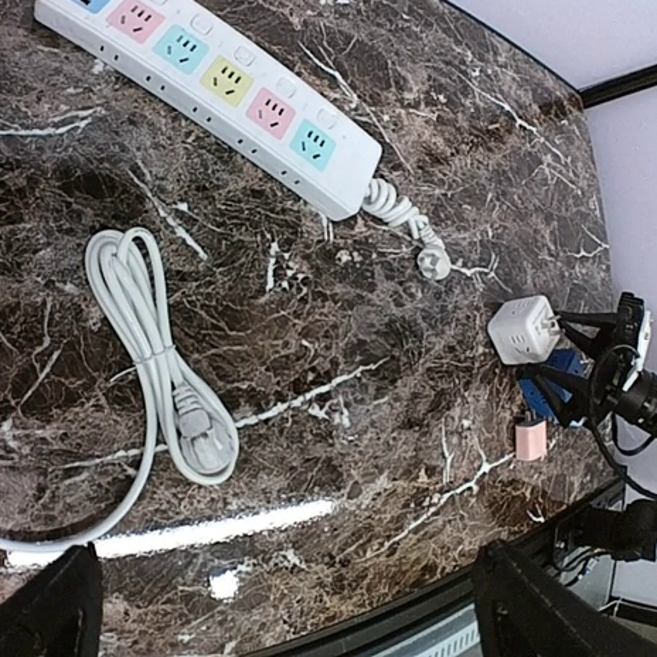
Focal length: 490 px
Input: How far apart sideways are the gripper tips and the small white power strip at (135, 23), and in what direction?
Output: left by 0.110 m
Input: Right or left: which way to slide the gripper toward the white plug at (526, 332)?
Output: right
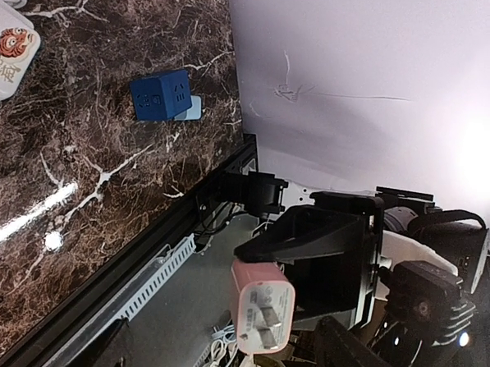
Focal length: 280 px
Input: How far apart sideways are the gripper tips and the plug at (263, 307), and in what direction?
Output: right by 0.018 m
